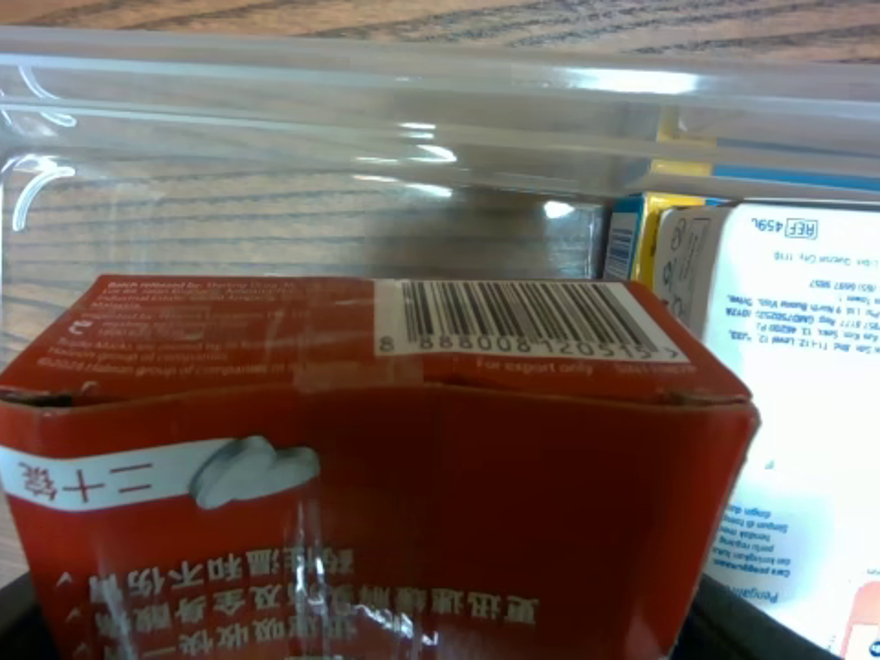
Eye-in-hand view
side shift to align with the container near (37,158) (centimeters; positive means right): -11.2
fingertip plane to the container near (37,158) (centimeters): 13.6
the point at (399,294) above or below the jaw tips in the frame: above
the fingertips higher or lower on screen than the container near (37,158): lower
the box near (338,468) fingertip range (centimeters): 4.4
